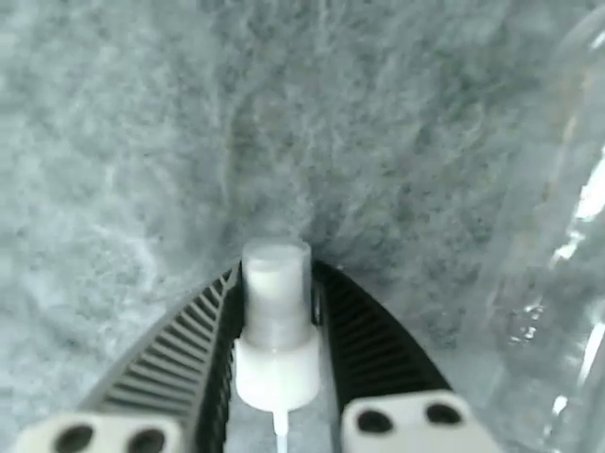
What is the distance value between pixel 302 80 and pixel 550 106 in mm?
58

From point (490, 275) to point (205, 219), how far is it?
78 mm

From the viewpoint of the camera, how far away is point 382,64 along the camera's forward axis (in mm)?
97

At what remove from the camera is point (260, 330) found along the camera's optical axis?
0.115m

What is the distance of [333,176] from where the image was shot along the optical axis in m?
0.107

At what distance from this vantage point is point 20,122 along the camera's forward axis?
0.103 meters

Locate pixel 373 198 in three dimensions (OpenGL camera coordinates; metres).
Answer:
(0.018, 0.008, -0.108)

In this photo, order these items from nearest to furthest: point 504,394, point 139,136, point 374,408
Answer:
point 374,408 → point 139,136 → point 504,394

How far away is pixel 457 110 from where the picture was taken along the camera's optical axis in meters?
0.101

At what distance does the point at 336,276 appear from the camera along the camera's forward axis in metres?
0.116

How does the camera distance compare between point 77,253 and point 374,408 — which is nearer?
point 374,408

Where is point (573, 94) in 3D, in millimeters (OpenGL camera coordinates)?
(63, 31, -99)

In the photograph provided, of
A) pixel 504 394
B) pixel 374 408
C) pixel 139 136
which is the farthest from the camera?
pixel 504 394

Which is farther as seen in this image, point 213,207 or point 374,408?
point 213,207

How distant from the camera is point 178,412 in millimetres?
79

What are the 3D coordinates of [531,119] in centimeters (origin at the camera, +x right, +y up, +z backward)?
(5.4, 2.6, -10.1)

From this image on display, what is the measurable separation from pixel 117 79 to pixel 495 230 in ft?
0.330

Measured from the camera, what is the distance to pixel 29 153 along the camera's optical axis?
0.347 feet

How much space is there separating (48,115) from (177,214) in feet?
0.123

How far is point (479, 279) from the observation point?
0.118 m

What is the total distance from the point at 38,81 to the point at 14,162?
0.022 m

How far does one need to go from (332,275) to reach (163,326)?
45mm

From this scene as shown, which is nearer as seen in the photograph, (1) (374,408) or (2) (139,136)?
(1) (374,408)
